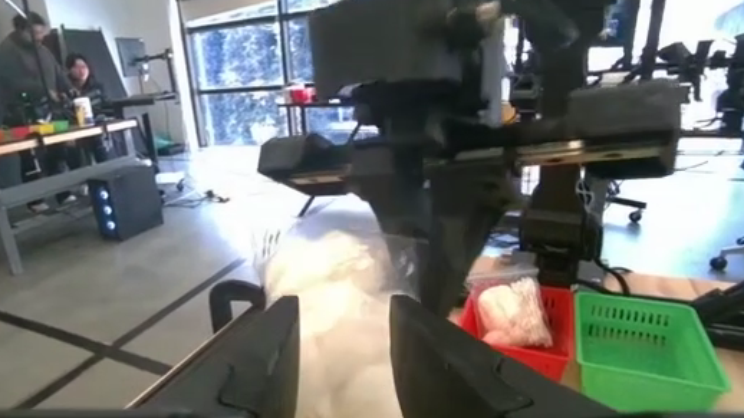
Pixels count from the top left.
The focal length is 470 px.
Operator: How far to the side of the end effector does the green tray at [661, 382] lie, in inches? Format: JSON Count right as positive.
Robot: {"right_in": 11.9}
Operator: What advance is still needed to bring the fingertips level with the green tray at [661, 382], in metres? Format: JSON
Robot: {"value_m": 0.243}
